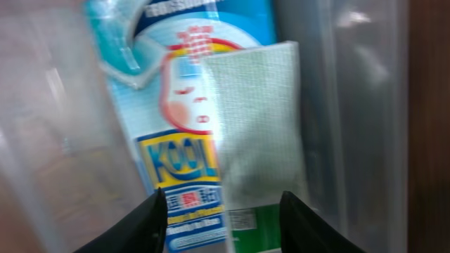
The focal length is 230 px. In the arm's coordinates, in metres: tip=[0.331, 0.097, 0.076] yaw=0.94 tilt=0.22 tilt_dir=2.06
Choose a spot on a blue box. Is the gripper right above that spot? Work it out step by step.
Blue box: at (179, 165)
Where the gripper would land: (217, 175)
Error right in the picture: about -0.023 m
Error up in the picture: about -0.004 m
Picture right, in the arm's axes = (cos(yaw), sin(yaw)) = (cos(0.94), sin(0.94)) = (0.590, 0.808)
Picture up, in the arm's axes = (-sin(yaw), cos(yaw)) = (-0.808, 0.590)
Move = error right * picture right + error up * picture up = -0.023 * (0.590, 0.808) + (-0.004) * (-0.808, 0.590) = (-0.010, -0.021) m
Target = tip + move = (0.331, 0.097) + (-0.010, -0.021) = (0.321, 0.076) m
Distance to move = sqrt((-0.010)^2 + (-0.021)^2) = 0.023 m
Lined up (within 0.02 m)? 0.023 >= 0.02, so no
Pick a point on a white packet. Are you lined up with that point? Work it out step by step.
White packet: at (256, 119)
Where the gripper would land: (217, 175)
Error right in the picture: about 0.020 m
Error up in the picture: about 0.032 m
Picture right, in the arm's axes = (cos(yaw), sin(yaw)) = (cos(0.94), sin(0.94)) = (0.590, 0.808)
Picture up, in the arm's axes = (-sin(yaw), cos(yaw)) = (-0.808, 0.590)
Move = error right * picture right + error up * picture up = 0.020 * (0.590, 0.808) + 0.032 * (-0.808, 0.590) = (-0.014, 0.035) m
Target = tip + move = (0.331, 0.097) + (-0.014, 0.035) = (0.317, 0.132) m
Distance to move = sqrt((-0.014)^2 + 0.035^2) = 0.038 m
Lined up (within 0.02 m)? 0.038 >= 0.02, so no
